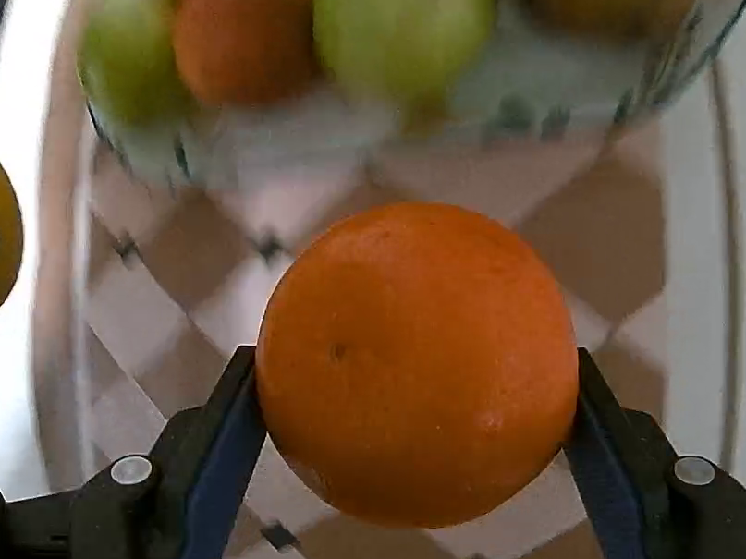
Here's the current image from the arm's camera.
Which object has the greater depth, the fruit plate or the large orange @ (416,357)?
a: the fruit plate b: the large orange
a
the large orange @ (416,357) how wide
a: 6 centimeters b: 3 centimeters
a
